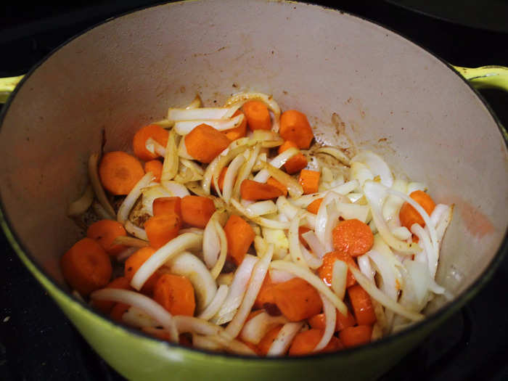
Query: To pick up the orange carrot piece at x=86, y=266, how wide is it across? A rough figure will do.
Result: approximately 3 centimeters
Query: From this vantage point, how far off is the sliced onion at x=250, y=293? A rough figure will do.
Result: approximately 37 centimeters
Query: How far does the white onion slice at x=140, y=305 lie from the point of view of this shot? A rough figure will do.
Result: approximately 35 centimeters
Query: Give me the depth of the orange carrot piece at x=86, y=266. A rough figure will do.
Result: approximately 37 centimeters
